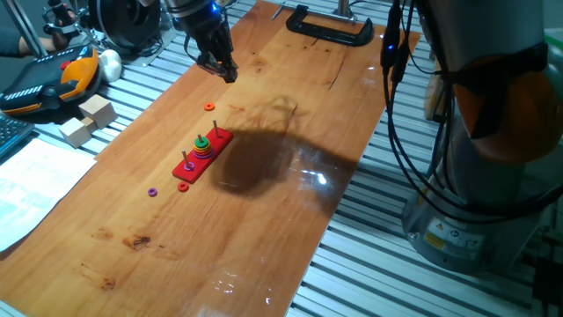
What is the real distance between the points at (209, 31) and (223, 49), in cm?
7.6
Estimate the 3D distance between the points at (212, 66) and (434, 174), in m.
0.45
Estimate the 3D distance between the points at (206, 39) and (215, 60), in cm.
5.6
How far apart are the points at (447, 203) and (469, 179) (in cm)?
5.7
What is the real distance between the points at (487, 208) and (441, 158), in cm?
11.0
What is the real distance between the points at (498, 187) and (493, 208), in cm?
3.4
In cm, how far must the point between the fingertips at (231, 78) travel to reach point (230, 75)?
2.4
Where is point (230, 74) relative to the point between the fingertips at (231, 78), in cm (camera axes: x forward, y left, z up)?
-2.6, 0.0, 0.4
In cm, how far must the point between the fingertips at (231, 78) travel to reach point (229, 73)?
2.8
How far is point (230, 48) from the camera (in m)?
0.83
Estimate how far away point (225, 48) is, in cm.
80.7
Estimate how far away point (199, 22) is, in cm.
71.9
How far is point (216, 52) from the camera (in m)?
0.78
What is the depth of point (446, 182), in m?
0.69
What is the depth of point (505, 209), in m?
0.66
